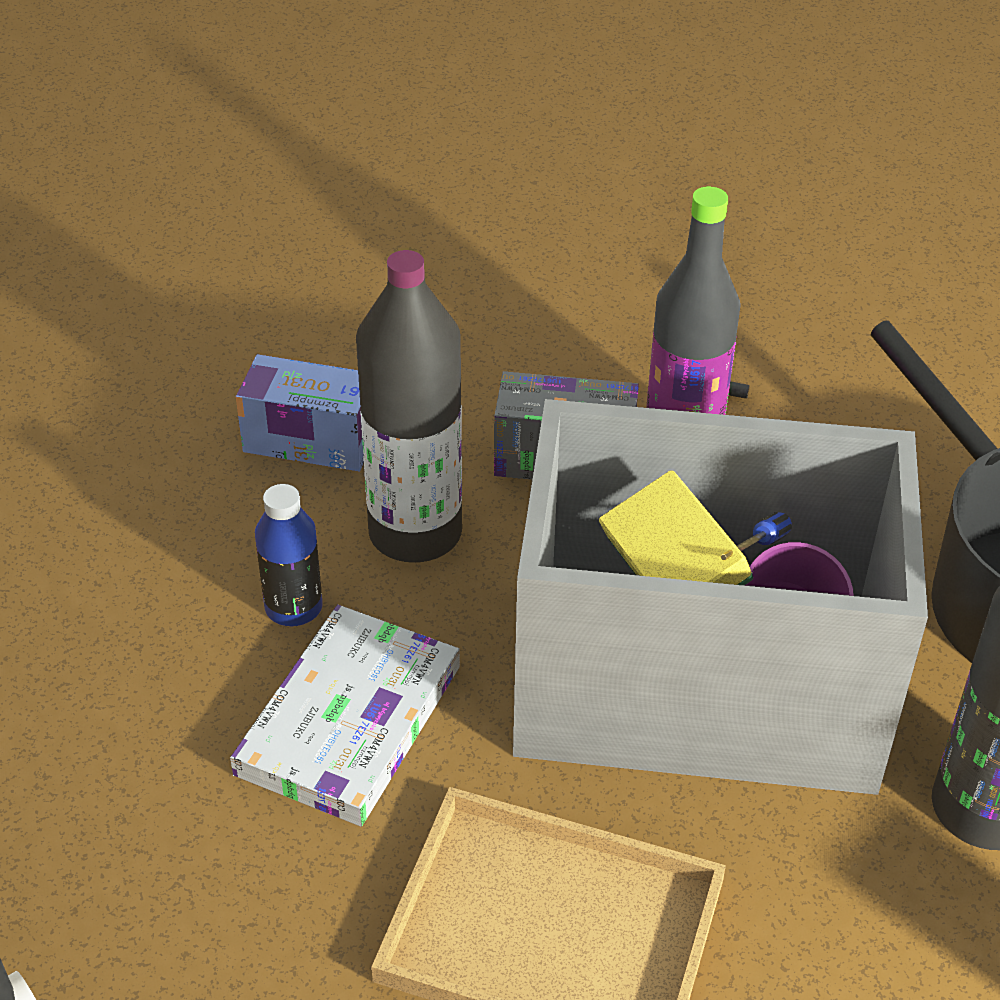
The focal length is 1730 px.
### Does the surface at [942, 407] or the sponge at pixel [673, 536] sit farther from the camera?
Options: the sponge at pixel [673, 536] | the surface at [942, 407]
the surface at [942, 407]

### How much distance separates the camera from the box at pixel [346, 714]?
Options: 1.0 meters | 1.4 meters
1.4 meters

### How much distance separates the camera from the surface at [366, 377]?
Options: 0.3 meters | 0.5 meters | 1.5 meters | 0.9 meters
1.5 meters

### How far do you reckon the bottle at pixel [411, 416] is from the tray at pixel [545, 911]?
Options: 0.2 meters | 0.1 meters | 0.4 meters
0.4 meters

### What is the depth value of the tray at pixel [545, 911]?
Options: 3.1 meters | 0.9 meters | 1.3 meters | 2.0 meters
1.3 meters

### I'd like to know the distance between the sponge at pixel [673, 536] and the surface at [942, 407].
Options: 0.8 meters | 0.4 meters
0.4 meters

